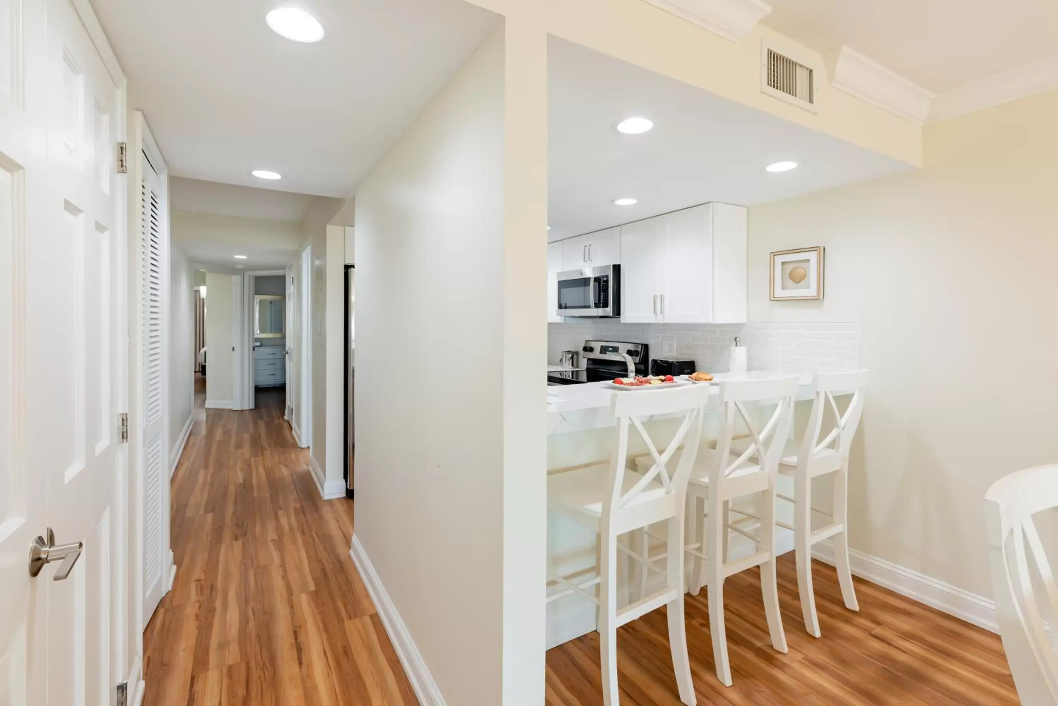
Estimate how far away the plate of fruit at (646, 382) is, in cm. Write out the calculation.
Opposite edges: (609, 387), (693, 381)
Physical size ~ 43.3 cm
Apparent size = sqrt((693 - 609)**2 + (387 - 381)**2) = 84 px
Focal length ~ 500 px
Distance = focal length * physical size / apparent size = 500 * 43.3 / 84 = 257.7 cm
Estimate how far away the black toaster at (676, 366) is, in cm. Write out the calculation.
Opposite edges: (650, 367), (696, 368)
Physical size ~ 33.4 cm
Apparent size = sqrt((696 - 650)**2 + (368 - 367)**2) = 46 px
Distance = focal length * physical size / apparent size = 500 * 33.4 / 46 = 363.0 cm
